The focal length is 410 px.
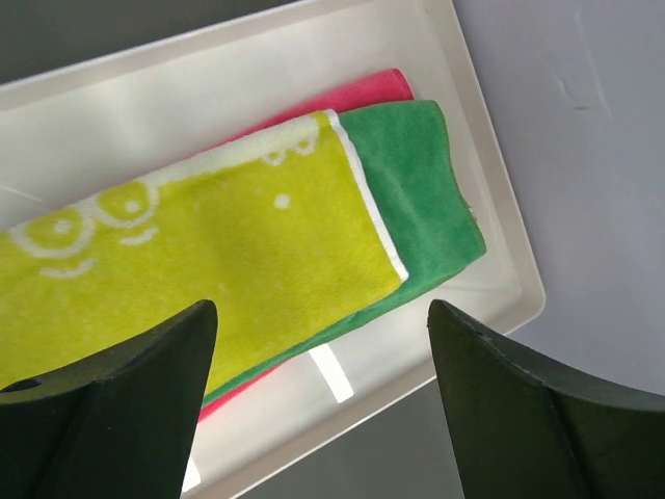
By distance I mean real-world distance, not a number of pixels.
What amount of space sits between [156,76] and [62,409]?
25.5cm

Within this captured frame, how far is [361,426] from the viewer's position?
1.146ft

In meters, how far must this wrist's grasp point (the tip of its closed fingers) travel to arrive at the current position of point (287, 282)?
0.109

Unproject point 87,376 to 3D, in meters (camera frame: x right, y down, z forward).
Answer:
(-0.047, 0.024, 0.077)

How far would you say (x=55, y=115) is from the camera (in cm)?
24.6

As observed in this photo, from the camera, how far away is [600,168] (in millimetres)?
263

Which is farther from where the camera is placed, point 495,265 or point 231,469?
point 495,265

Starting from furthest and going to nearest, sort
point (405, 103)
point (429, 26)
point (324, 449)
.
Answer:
point (324, 449) → point (429, 26) → point (405, 103)

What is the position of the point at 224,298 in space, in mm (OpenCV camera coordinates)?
(-65, 28, 245)

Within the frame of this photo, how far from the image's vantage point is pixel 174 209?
22.9 centimetres

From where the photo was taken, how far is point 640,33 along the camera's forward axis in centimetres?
21.1

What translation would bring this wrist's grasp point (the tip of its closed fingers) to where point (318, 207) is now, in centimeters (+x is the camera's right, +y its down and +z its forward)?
(-0.5, -4.9, 11.0)

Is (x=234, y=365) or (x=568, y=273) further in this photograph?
(x=568, y=273)

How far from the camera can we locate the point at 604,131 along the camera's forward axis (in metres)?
0.250

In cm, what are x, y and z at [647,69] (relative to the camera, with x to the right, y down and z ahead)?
(16.8, -9.8, 21.5)

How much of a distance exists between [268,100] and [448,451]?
34.4 centimetres

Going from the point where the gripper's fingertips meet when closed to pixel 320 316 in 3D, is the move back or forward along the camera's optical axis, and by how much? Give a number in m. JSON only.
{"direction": "forward", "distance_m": 0.113}

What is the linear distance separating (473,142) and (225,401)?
27.4 centimetres

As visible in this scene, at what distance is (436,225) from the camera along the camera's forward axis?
30.2 centimetres

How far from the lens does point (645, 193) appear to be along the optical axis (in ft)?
0.799

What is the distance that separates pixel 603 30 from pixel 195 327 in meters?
0.264

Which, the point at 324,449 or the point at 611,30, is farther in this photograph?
the point at 324,449

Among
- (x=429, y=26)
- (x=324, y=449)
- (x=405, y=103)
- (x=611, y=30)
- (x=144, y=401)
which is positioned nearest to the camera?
(x=144, y=401)

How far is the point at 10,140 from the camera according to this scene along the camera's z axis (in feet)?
0.785

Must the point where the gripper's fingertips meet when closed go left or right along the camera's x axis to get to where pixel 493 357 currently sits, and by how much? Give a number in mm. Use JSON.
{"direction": "right", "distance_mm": 40}

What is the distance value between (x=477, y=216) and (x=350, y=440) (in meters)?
0.218

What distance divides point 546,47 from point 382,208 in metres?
0.147
